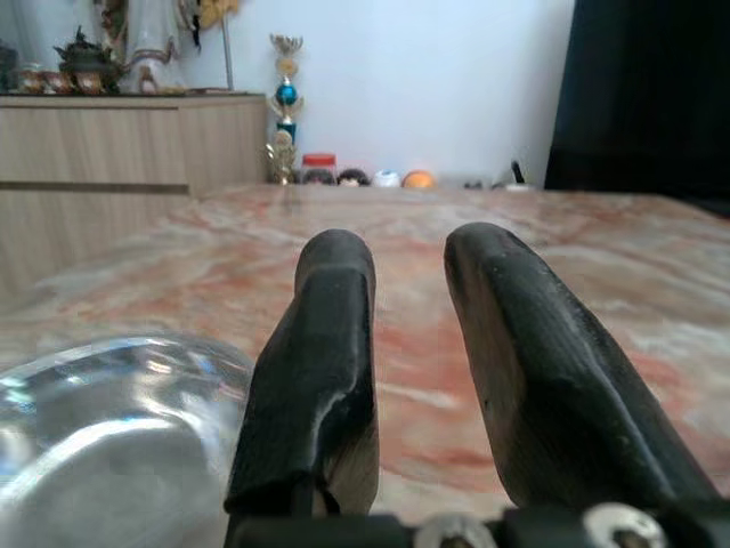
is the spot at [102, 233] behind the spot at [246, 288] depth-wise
yes
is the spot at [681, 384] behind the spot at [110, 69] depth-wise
no
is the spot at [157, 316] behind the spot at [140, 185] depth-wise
no
